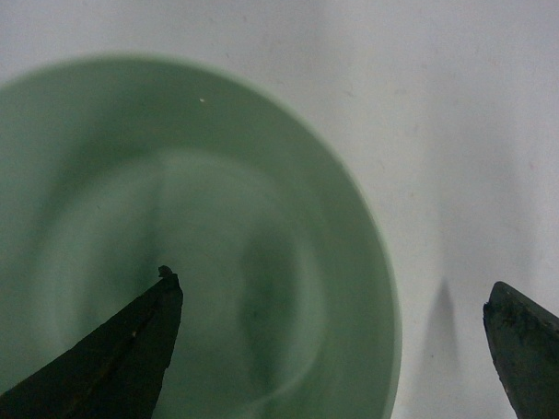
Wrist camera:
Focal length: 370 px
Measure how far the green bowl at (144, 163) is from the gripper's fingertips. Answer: 7.1 centimeters
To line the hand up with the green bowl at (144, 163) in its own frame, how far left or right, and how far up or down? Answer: 6.0 centimeters to the left; 2.4 centimeters up
